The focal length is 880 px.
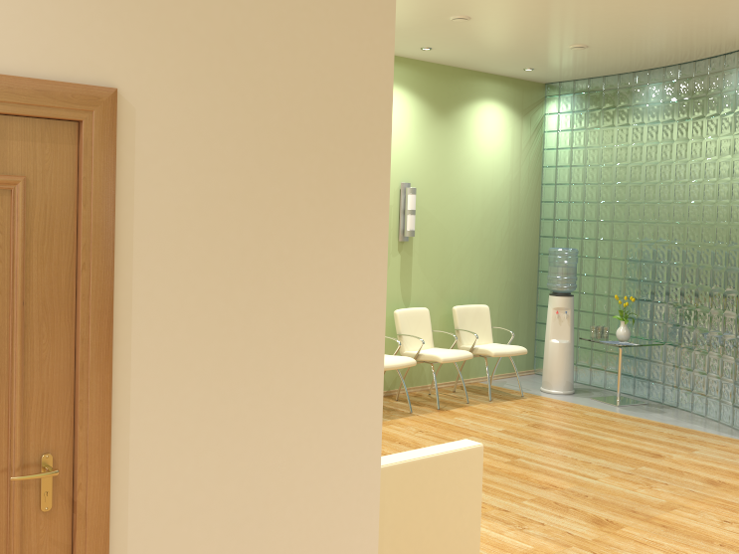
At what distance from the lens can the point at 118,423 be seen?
246 cm

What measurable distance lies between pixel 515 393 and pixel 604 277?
5.29ft

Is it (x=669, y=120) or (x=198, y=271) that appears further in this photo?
(x=669, y=120)

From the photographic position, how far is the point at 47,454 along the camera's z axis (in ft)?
7.66

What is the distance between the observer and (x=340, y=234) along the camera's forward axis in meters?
2.95

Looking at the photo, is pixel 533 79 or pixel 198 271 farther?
pixel 533 79

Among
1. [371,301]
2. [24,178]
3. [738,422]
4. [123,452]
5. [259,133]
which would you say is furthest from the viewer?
[738,422]

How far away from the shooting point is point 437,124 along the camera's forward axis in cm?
901

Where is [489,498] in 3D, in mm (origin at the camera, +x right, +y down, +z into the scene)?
(770, 1421, 5721)

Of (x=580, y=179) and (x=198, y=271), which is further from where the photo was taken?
(x=580, y=179)

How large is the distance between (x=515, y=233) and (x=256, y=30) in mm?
7568

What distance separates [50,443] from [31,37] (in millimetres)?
1065

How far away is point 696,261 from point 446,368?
2.71 metres

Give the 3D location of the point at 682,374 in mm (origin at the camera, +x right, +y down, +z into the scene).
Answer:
(3022, 939, 8650)

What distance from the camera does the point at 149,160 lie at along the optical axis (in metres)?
2.46

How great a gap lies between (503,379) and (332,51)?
7.50 meters

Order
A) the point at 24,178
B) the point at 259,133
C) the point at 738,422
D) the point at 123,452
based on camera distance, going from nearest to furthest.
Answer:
the point at 24,178 → the point at 123,452 → the point at 259,133 → the point at 738,422

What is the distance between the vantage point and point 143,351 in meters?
2.50

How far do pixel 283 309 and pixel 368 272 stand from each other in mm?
374

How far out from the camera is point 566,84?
32.5 ft

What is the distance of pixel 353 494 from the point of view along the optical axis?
3.07m

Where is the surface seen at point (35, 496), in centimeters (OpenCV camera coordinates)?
(-89, 58, 233)

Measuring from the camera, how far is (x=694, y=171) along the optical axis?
8491 mm
